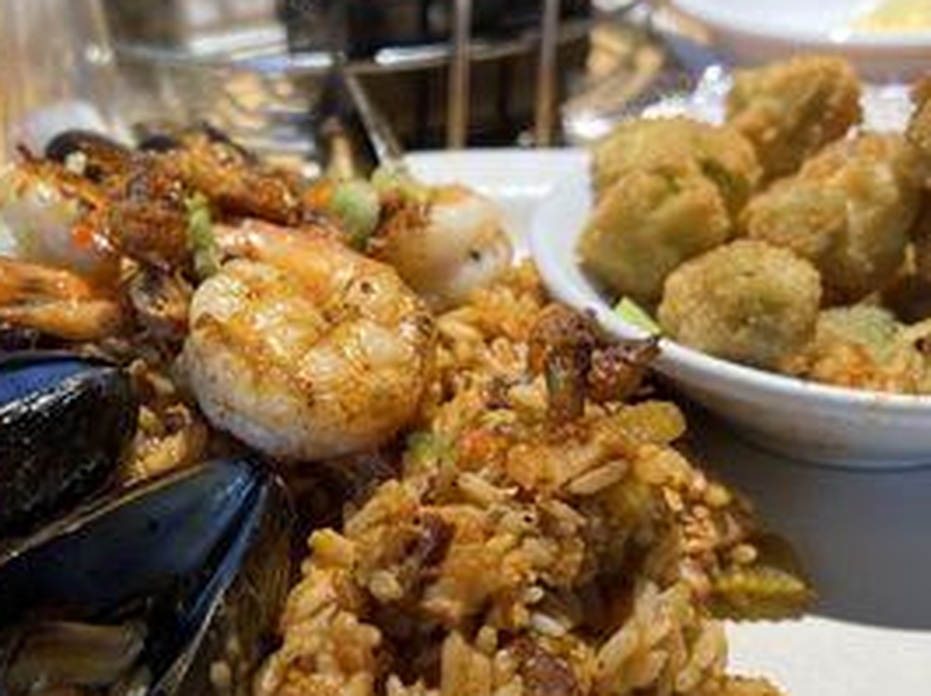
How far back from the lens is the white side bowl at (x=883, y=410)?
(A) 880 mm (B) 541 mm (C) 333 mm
C
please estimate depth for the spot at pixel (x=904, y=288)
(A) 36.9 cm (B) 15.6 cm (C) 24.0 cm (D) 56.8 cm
A
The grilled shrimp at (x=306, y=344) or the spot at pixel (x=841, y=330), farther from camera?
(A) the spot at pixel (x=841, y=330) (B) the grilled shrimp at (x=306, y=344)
A
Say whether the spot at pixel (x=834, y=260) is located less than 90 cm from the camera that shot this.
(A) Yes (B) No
A
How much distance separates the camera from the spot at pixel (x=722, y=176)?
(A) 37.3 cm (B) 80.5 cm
A
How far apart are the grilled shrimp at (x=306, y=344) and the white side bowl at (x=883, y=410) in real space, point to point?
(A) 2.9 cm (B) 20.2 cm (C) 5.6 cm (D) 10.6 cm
D
